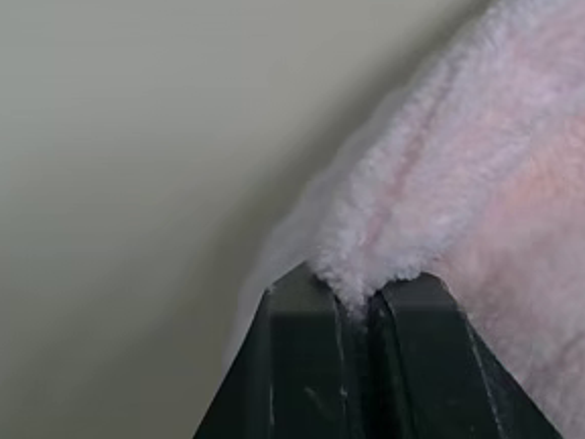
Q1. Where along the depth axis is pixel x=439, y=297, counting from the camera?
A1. 8.0 centimetres

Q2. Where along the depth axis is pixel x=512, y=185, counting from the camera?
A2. 9.7 centimetres

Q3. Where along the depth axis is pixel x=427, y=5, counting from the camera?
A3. 12.5 centimetres

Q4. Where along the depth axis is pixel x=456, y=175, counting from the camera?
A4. 9.2 centimetres

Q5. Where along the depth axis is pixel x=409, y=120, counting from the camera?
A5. 9.1 centimetres

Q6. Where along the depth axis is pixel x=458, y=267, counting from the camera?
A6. 9.4 centimetres

